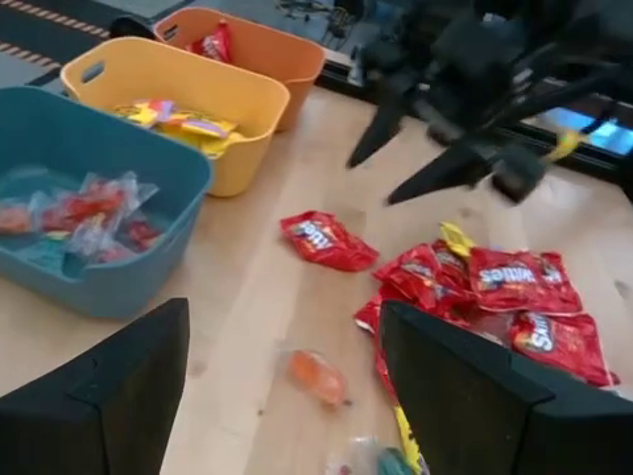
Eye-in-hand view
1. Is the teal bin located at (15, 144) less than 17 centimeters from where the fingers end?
Nope.
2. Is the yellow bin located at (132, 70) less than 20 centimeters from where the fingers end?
Nope.
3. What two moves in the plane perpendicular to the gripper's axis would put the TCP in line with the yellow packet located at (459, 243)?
Right 18.2 centimeters, down 8.3 centimeters.
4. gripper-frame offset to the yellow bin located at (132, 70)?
Left 14.8 centimeters, up 7.3 centimeters, forward 41.7 centimeters.
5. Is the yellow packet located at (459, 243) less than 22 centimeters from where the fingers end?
Nope.
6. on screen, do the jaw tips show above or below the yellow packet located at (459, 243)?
Below.
